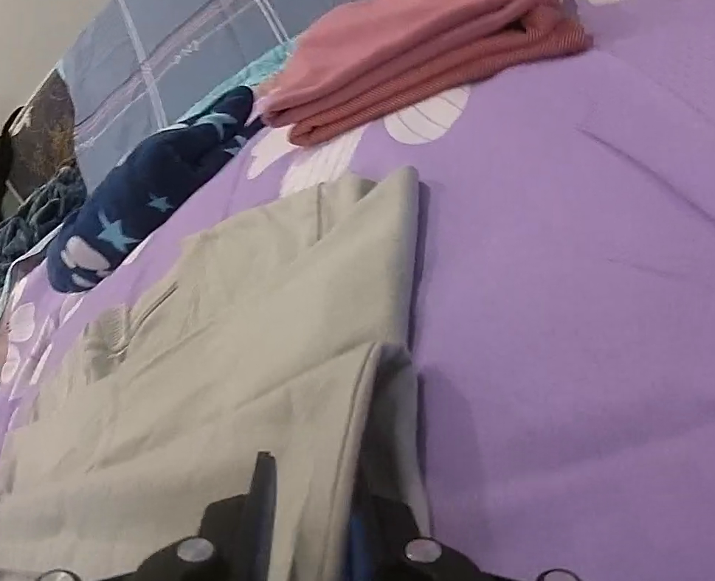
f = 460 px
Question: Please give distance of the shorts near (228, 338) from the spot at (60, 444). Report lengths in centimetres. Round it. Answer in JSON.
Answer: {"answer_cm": 20}

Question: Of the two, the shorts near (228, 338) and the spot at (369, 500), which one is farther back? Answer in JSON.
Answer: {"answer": "shorts near (228, 338)"}

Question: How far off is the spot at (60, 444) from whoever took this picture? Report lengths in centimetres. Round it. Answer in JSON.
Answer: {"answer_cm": 28}

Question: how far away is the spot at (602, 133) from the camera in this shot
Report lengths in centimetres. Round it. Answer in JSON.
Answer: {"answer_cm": 15}

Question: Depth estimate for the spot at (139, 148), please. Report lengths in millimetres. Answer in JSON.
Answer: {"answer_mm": 411}

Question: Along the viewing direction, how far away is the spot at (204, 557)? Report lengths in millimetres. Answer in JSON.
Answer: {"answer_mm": 66}

